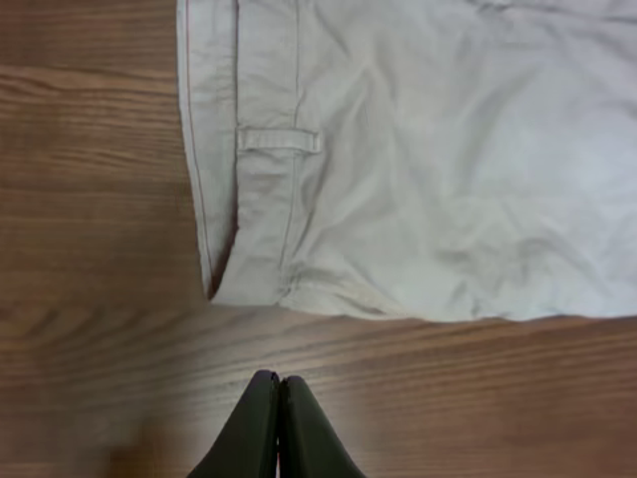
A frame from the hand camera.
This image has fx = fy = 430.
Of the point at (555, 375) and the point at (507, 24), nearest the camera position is the point at (507, 24).
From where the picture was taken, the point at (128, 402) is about 31 cm away.
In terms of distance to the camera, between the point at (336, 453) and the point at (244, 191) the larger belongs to the point at (244, 191).
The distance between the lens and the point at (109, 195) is 28 cm.
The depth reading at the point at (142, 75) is 27 cm.
